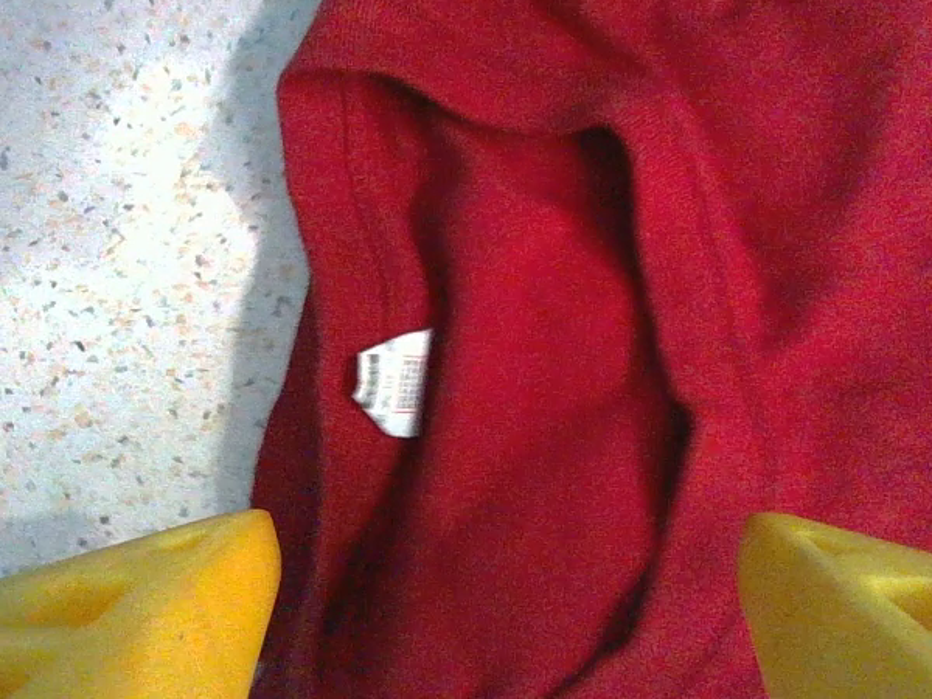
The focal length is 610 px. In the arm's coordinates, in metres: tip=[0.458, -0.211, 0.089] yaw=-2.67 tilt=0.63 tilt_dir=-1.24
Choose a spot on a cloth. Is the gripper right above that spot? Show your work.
Cloth: pixel (674, 194)
Where the gripper would land: (485, 503)
Error right in the picture ≈ 0.046 m
Error up in the picture ≈ 0.075 m
Picture right, in the arm's axes = (cos(yaw), sin(yaw)) = (cos(-2.67), sin(-2.67)) = (-0.891, -0.454)
Picture up, in the arm's axes = (-sin(yaw), cos(yaw)) = (0.454, -0.891)
Move = error right * picture right + error up * picture up = 0.046 * (-0.891, -0.454) + 0.075 * (0.454, -0.891) = (-0.007, -0.088) m
New position = tip + move = (0.458, -0.211) + (-0.007, -0.088) = (0.451, -0.299) m
Length of the move = sqrt((-0.007)^2 + (-0.088)^2) = 0.088 m
Lined up (within 0.02 m)? 0.088 >= 0.02, so no
